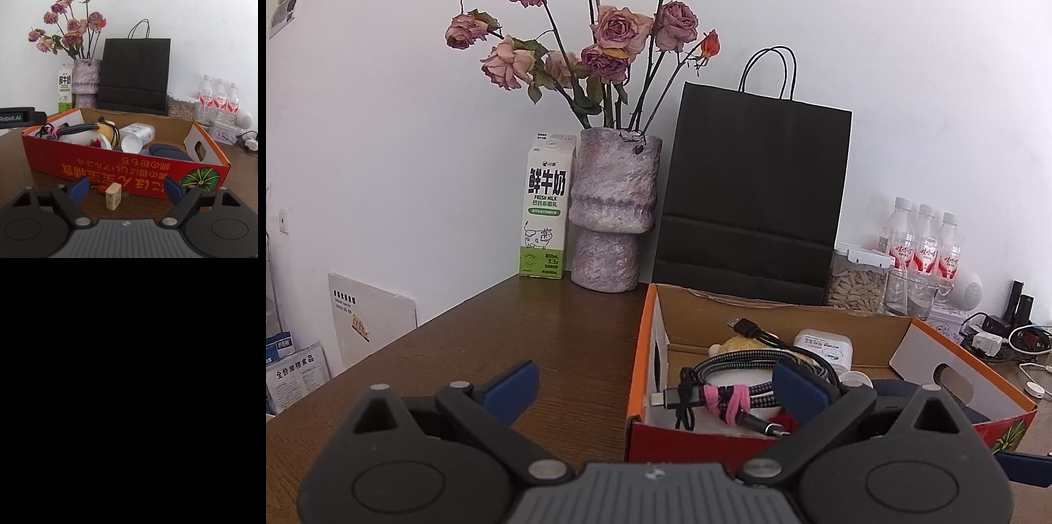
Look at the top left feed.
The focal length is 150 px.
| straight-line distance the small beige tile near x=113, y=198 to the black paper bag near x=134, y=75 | 0.44 m. |
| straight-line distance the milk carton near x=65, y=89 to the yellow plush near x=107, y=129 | 0.44 m. |
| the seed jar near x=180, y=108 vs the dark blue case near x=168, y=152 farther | The seed jar. |
